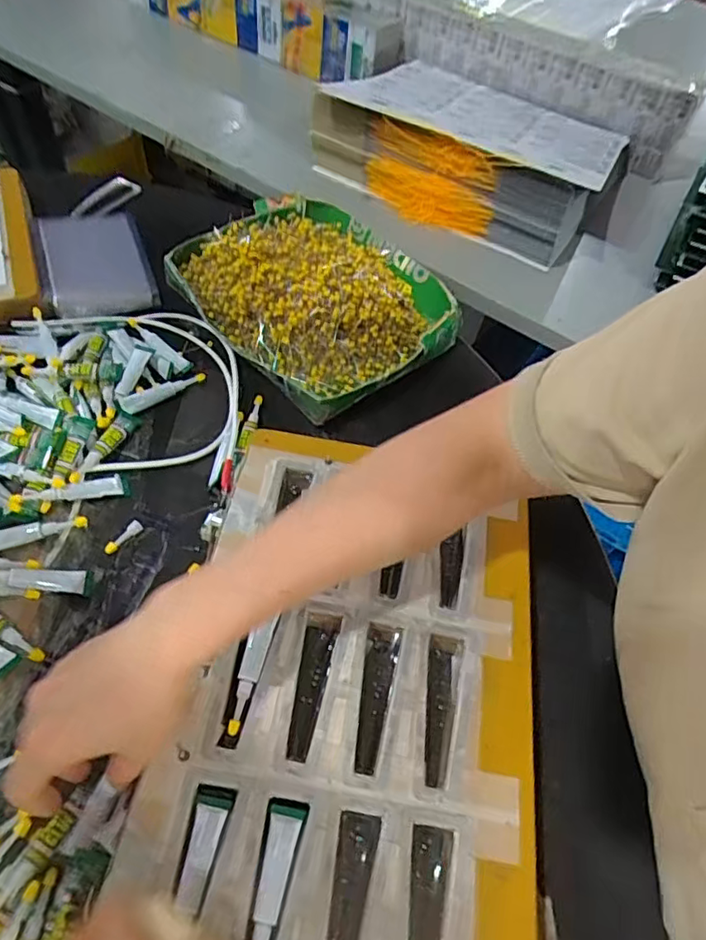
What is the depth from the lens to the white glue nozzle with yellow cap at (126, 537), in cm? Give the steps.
Opposite edges: (106, 554), (141, 523)
Real size parallel to the image plane ≈ 3.6 cm
Size in the image = √((141 − 106)² + (554 − 523)²) = 47 px
Focal length ≈ 590 px
Depth = focal length × real size / size in the image = 590 × 3.6 / 47 = 45.2 cm
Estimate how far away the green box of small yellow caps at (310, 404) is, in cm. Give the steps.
Opposite edges: (226, 224), (388, 386)
Real size parallel to the image plane ≈ 23.8 cm
Size in the image = √((388 − 226)² + (386 − 224)²) = 229 px
Depth = focal length × real size / size in the image = 590 × 23.8 / 229 = 61.3 cm
